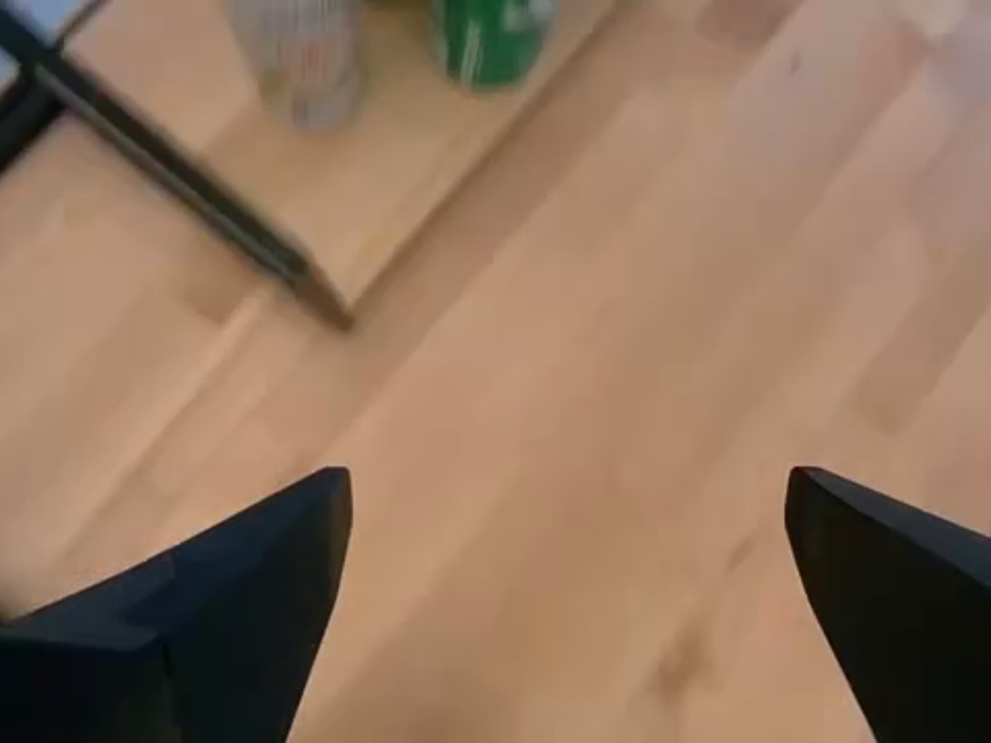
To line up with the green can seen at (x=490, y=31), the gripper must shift left.
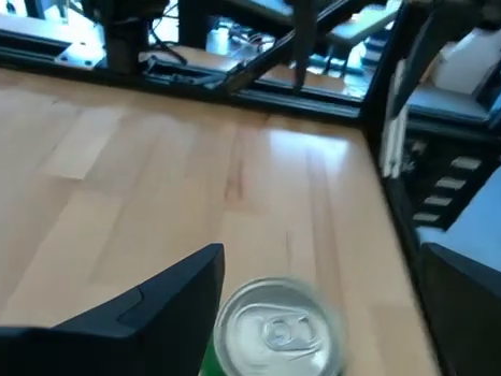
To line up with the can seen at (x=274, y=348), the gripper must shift left.
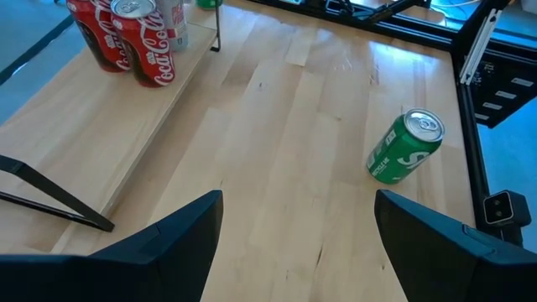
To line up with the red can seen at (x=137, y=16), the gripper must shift left.
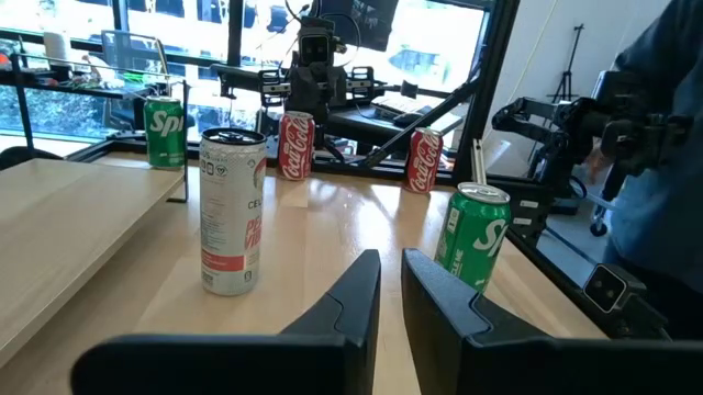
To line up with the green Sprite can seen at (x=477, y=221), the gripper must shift right.
